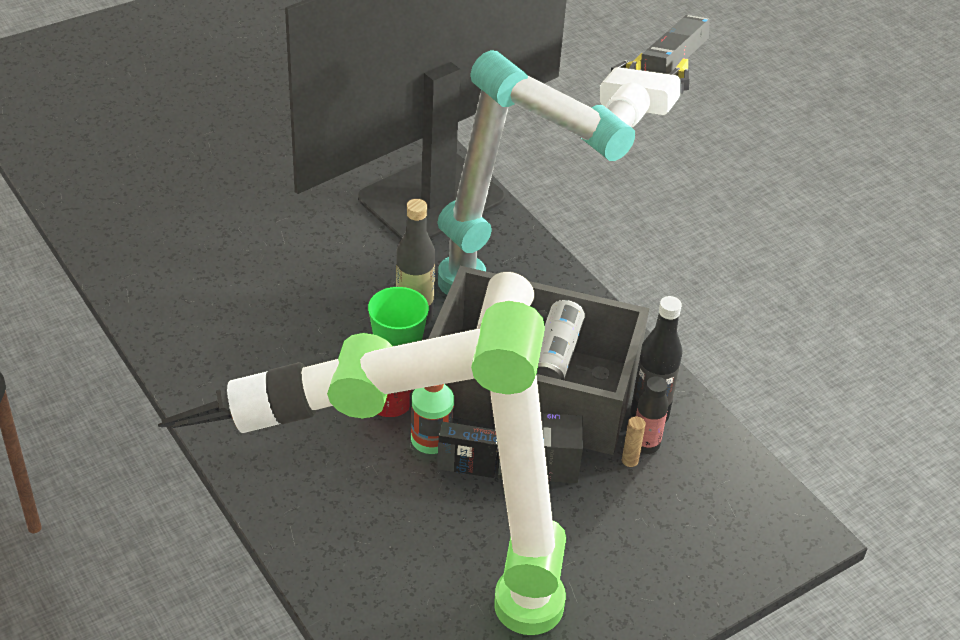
The camera sees the spot at (592, 441) at a depth of 2.18m.
The z-distance from the camera to the bottle at (653, 413) is 2.13m.
When the cylinder at (633, 441) and the spot at (14, 227) are compared by distance to the camera, the closer is the cylinder at (633, 441).
